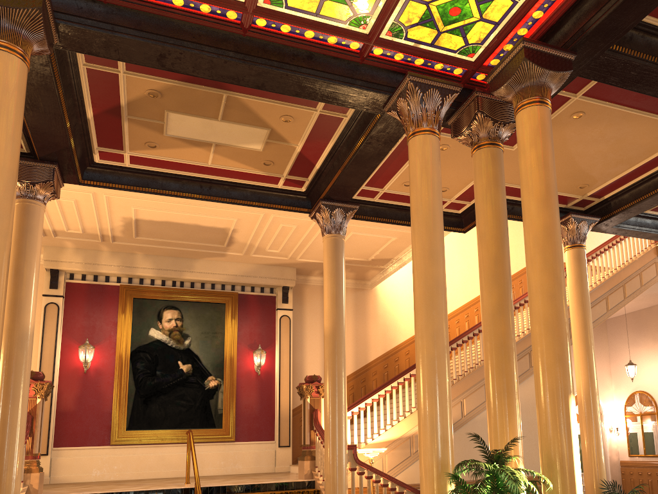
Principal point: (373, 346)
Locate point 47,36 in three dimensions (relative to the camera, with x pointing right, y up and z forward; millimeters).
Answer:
(-2875, 2699, 4865)

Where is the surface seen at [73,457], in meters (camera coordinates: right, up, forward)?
(-6.04, -2.24, 11.33)

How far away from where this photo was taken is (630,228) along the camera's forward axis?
416 inches

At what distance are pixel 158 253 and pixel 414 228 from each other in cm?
806

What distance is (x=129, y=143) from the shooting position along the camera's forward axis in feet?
24.8

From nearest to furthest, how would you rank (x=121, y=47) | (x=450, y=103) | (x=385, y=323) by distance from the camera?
(x=121, y=47) → (x=450, y=103) → (x=385, y=323)

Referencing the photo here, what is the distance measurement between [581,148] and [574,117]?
0.89 meters

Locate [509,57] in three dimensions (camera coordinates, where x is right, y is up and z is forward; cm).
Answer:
(133, 290, 561)

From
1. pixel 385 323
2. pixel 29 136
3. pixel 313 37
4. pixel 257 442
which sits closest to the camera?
pixel 313 37

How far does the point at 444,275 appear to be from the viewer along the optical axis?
5825 mm

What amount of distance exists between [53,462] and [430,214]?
9.49m

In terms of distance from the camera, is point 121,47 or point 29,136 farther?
point 29,136

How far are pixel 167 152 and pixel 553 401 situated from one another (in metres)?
6.23

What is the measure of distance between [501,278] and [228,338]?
830cm

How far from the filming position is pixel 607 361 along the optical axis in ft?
57.1

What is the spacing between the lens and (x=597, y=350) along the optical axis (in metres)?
17.3

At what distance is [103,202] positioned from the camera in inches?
377

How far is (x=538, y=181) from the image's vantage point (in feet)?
17.8

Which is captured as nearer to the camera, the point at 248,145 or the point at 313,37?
the point at 313,37

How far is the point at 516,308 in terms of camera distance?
11669 mm

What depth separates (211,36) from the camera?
5495 mm

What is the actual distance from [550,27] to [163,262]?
9307 millimetres

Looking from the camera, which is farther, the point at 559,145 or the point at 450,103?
the point at 559,145
